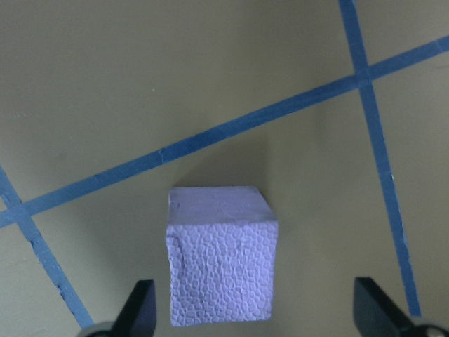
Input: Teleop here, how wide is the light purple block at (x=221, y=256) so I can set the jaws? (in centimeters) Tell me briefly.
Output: The span of the light purple block at (x=221, y=256) from edge to edge is 5.4 cm.
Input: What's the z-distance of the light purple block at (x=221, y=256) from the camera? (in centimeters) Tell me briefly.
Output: The distance from the camera to the light purple block at (x=221, y=256) is 16.3 cm.
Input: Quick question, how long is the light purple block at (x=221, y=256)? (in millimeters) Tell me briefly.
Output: The length of the light purple block at (x=221, y=256) is about 80 mm.
